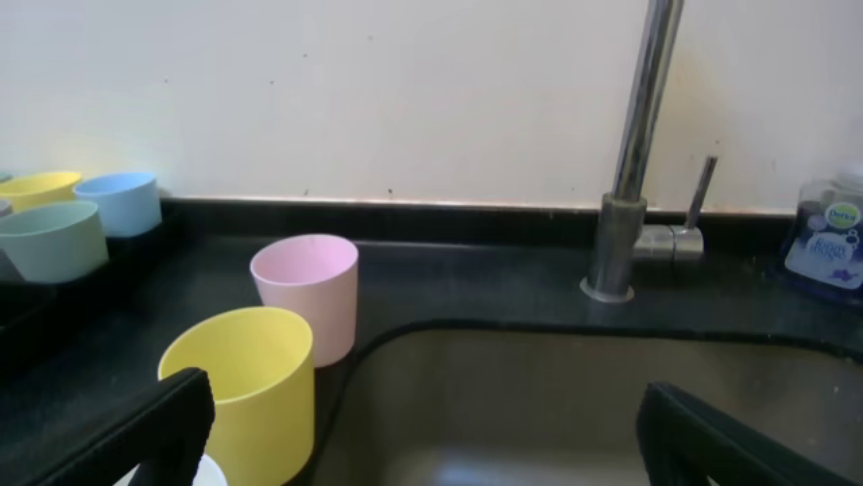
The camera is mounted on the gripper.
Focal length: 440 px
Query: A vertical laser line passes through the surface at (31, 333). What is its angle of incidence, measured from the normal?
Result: 88°.
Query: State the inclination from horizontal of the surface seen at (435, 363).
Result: 79°.
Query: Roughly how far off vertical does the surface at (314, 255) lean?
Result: 23°.
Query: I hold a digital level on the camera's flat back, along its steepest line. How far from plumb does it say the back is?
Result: 28°.
